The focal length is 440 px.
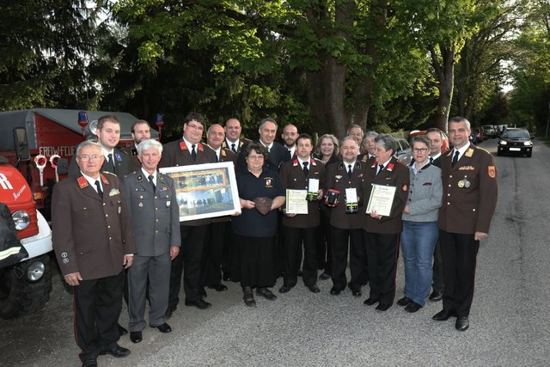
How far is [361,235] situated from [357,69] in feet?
26.3

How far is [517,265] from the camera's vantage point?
668cm

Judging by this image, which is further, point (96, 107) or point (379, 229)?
point (96, 107)

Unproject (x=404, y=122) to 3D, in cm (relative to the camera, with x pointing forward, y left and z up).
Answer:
(3856, -1143, 539)

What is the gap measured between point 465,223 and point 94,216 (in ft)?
12.1

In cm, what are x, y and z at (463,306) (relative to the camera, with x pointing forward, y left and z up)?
(469, -203, -132)

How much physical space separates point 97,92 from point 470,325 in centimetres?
1748

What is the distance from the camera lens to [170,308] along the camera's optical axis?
5055 millimetres

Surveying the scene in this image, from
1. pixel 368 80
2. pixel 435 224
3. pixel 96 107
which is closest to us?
pixel 435 224

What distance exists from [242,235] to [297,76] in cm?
1989

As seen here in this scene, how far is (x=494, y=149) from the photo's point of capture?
3231cm

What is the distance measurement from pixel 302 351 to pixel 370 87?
429 inches

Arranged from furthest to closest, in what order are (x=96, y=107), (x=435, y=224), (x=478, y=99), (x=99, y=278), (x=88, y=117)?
(x=478, y=99) > (x=96, y=107) > (x=88, y=117) > (x=435, y=224) > (x=99, y=278)

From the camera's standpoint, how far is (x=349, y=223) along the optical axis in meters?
5.47

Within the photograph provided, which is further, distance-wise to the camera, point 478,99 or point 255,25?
point 478,99

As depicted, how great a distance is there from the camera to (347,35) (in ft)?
39.4

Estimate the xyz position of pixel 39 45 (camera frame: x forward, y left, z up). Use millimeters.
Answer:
(16094, 8698, 5101)

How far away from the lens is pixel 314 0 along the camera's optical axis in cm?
1067

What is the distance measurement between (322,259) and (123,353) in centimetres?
331

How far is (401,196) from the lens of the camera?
4.93m

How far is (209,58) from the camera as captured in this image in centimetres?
1878

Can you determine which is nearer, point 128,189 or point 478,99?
point 128,189

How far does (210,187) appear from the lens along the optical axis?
5.04 metres
